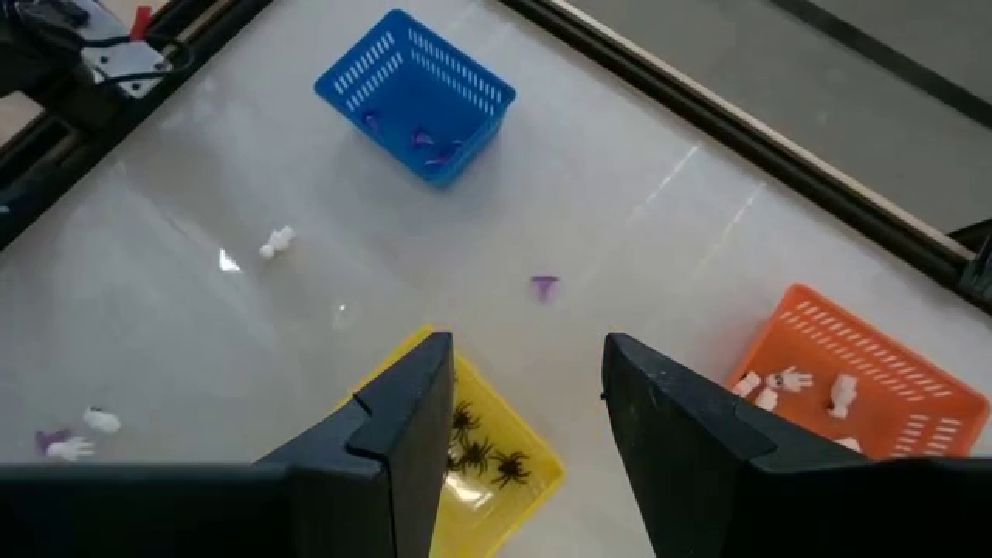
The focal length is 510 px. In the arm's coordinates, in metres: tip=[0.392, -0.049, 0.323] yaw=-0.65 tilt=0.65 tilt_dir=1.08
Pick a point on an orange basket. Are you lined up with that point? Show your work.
Orange basket: at (918, 416)
Going straight down, the gripper lands at: (552, 407)
Error right in the image ≈ 0.283 m
Error up in the image ≈ -0.009 m
Image right, in the arm's axes = (cos(yaw), sin(yaw)) = (cos(-0.65), sin(-0.65)) = (0.796, -0.605)
Image up, in the arm's axes = (-sin(yaw), cos(yaw)) = (0.605, 0.796)
Move = error right × image right + error up × image up = 0.283 × (0.796, -0.605) + (-0.009) × (0.605, 0.796) = (0.220, -0.178) m
New position = tip + move = (0.392, -0.049) + (0.220, -0.178) = (0.612, -0.227) m
Length of the move = √(0.220² + (-0.178)²) = 0.283 m
Lined up (within 0.02 m)? 0.283 ≥ 0.02, so no
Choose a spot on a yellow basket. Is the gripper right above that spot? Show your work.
Yellow basket: at (484, 512)
Going straight down, the gripper lands at: (552, 407)
Error right in the image ≈ -0.055 m
Error up in the image ≈ -0.081 m
Image right, in the arm's axes = (cos(yaw), sin(yaw)) = (cos(-0.65), sin(-0.65)) = (0.796, -0.605)
Image up, in the arm's axes = (-sin(yaw), cos(yaw)) = (0.605, 0.796)
Move = error right × image right + error up × image up = -0.055 × (0.796, -0.605) + (-0.081) × (0.605, 0.796) = (-0.093, -0.031) m
New position = tip + move = (0.392, -0.049) + (-0.093, -0.031) = (0.299, -0.080) m
Length of the move = √((-0.093)² + (-0.031)²) = 0.098 m
Lined up (within 0.02 m)? 0.098 ≥ 0.02, so no
